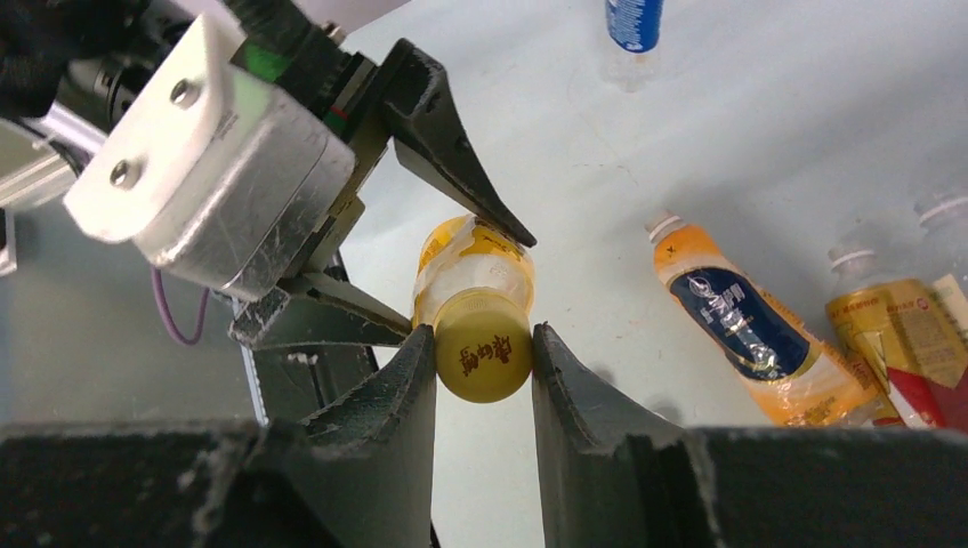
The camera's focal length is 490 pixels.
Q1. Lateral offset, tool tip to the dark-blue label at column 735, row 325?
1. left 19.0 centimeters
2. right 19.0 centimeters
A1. 2

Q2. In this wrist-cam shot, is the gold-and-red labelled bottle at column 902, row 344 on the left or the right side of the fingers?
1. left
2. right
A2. 2

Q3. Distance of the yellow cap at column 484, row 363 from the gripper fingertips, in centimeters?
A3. 1.9 centimeters

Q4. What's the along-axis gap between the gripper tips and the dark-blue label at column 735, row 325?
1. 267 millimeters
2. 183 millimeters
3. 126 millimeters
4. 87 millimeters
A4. 3

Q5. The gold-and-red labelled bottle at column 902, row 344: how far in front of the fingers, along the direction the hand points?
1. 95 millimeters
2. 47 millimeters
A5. 1

